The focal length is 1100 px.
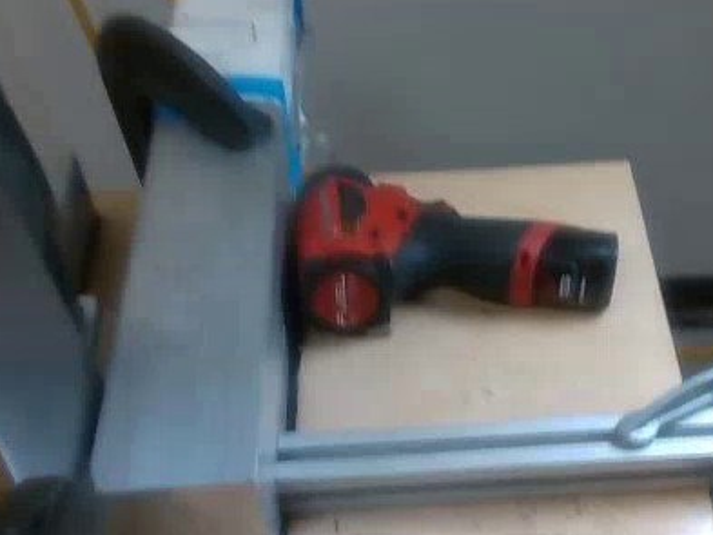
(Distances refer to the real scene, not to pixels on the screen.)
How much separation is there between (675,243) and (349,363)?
3.191ft

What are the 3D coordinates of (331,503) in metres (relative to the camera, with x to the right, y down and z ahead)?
(-0.013, 0.121, 0.565)

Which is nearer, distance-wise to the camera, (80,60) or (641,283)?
(641,283)

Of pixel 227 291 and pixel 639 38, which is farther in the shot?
pixel 639 38

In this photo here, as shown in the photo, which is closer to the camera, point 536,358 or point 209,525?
point 209,525

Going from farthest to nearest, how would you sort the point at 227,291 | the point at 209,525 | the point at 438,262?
the point at 438,262 > the point at 227,291 > the point at 209,525

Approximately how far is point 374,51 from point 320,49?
0.062m

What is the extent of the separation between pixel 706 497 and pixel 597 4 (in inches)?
31.72

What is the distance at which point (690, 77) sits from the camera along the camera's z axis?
1.307m

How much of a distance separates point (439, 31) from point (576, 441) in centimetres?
79.9

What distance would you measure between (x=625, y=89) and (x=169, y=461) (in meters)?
0.962

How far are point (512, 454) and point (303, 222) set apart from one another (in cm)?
19.3

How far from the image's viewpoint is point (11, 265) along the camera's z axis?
1.509 ft

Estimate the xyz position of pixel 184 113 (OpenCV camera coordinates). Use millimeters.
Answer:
(-103, -93, 684)

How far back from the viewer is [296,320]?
2.137 feet

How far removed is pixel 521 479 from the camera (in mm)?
557

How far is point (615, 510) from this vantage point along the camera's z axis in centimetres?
55.6

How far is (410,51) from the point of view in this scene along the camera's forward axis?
1291 millimetres

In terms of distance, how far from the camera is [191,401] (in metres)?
0.529

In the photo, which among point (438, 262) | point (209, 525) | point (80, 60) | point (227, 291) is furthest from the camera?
point (80, 60)

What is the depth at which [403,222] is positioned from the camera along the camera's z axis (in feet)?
2.147

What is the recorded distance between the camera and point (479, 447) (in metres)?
0.560

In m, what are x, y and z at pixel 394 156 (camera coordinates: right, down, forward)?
(0.048, -0.139, 1.400)
